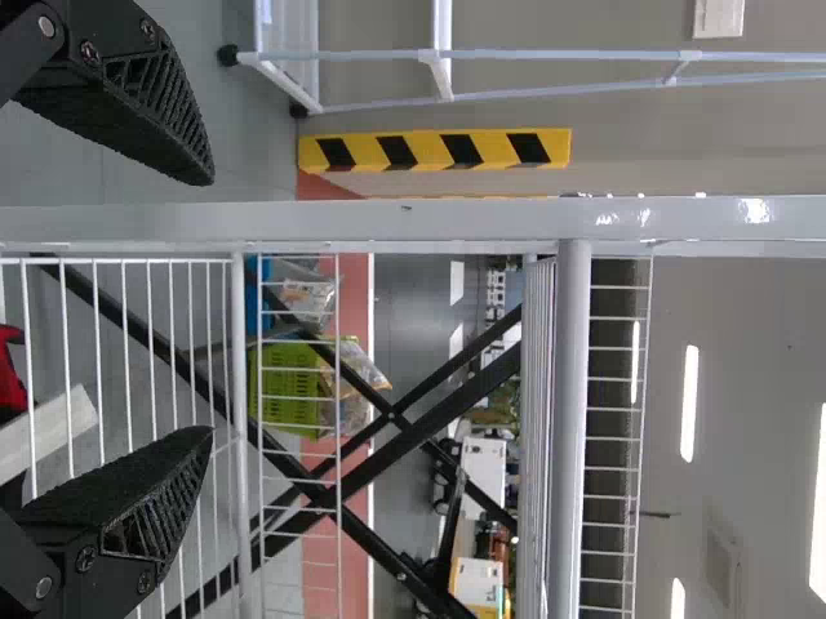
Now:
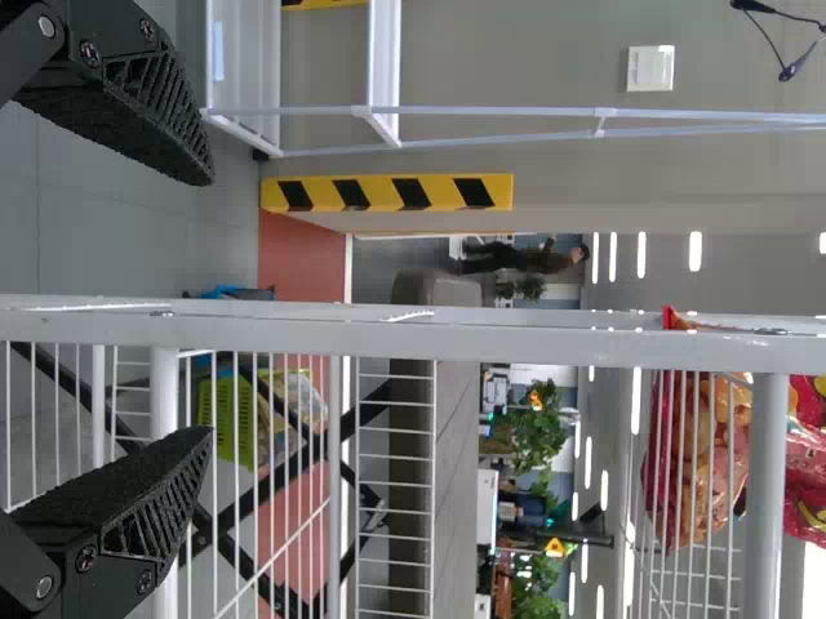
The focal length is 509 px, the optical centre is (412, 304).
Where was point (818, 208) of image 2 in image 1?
out of view
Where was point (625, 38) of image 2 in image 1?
out of view
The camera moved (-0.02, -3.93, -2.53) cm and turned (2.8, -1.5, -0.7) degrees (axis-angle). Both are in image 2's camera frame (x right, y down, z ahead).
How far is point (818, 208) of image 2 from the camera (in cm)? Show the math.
Match in image 1: out of view, so can't triangulate
Depth ~ 148.5 cm
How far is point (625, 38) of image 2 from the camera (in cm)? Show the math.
Match in image 1: out of view, so can't triangulate
Depth ~ 141.4 cm
